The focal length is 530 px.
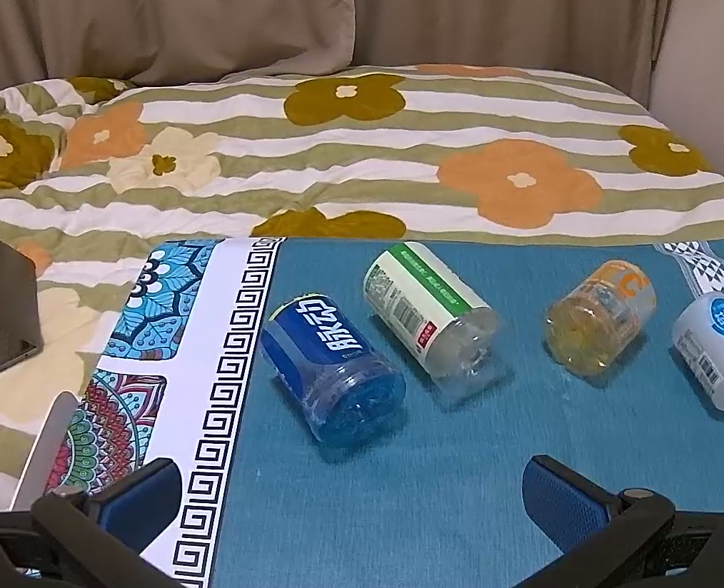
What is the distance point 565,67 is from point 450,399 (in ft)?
4.661

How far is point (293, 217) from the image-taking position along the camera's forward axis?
2.800ft

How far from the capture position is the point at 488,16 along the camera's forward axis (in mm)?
1340

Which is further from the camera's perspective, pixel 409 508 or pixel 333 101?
pixel 333 101

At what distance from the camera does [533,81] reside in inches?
47.75

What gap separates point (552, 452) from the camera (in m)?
0.327

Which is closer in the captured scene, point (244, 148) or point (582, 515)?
point (582, 515)

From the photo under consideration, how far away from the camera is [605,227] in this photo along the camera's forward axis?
80.0 cm

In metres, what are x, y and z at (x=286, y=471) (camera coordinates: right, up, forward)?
(-0.048, -0.113, 0.326)

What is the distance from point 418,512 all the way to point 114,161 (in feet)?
3.347

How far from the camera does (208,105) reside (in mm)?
1145

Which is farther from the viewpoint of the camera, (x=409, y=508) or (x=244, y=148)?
(x=244, y=148)

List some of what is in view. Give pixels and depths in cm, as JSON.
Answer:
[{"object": "yellow cup", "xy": [601, 322], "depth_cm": 33.6}, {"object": "white cup", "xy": [722, 350], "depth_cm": 31.8}, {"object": "blue cup", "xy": [335, 373], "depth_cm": 30.8}, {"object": "flowered quilt", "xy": [290, 147], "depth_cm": 101.8}, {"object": "green-and-white cup", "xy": [431, 316], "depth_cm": 34.3}, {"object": "teal cloth", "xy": [433, 489], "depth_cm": 31.4}]

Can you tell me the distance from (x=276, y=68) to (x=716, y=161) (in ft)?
3.809

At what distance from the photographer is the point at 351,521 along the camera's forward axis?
0.300m

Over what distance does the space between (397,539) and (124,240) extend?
72.4 centimetres

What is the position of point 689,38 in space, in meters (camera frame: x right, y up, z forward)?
(0.865, 0.699, 1.102)

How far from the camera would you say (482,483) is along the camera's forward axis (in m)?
0.315
